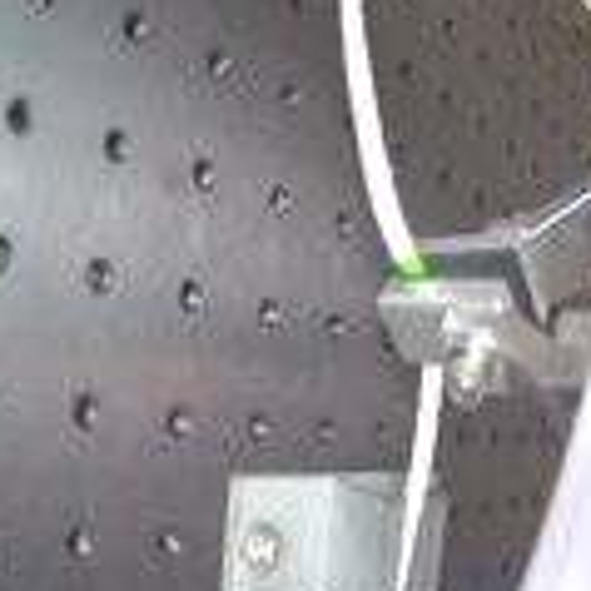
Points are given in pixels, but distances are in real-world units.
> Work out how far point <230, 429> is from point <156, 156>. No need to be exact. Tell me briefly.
~0.06 m
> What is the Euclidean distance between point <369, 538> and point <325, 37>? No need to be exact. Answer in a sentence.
My estimate is 0.12 m.
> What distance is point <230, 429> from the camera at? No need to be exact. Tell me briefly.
Estimated at 0.14 m.
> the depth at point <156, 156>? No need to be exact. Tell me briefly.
Somewhere near 0.13 m.
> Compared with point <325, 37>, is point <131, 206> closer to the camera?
Yep
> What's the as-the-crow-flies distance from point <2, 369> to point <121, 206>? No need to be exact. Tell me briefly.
Straight line: 0.04 m.
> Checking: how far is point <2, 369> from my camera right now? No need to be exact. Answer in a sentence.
It's roughly 0.11 m from the lens.
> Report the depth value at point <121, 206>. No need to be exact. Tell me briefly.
0.13 m.
